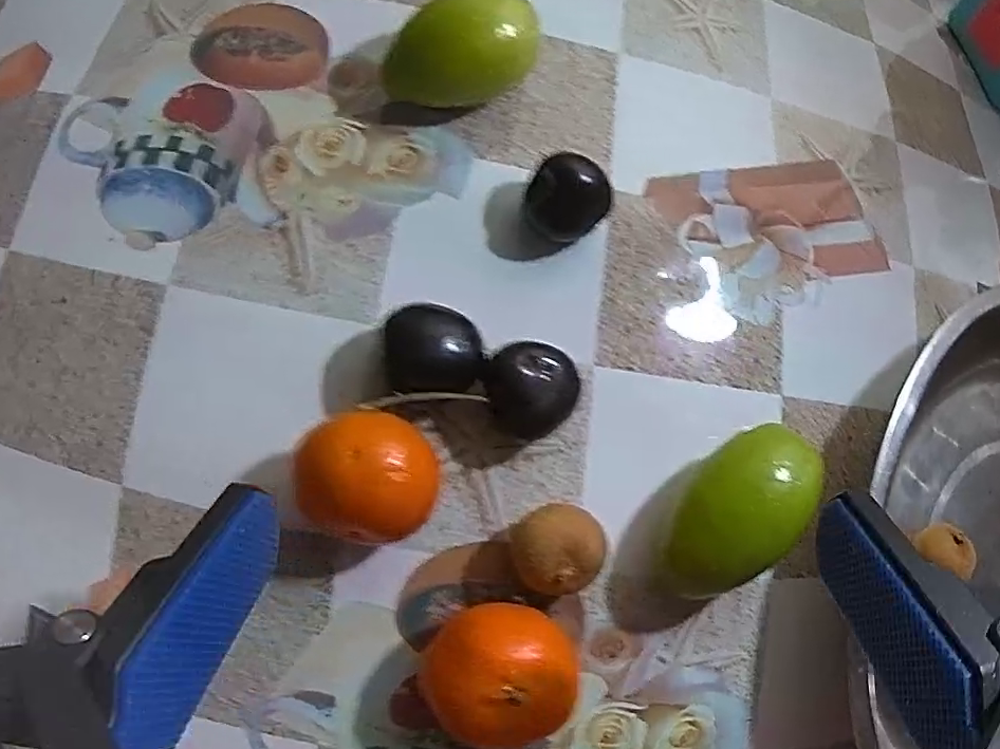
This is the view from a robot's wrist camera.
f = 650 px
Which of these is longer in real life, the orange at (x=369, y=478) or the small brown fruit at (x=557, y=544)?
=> The orange.
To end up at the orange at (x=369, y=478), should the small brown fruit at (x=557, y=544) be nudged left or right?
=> Left.
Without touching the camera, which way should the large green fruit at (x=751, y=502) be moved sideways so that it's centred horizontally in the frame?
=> Left.
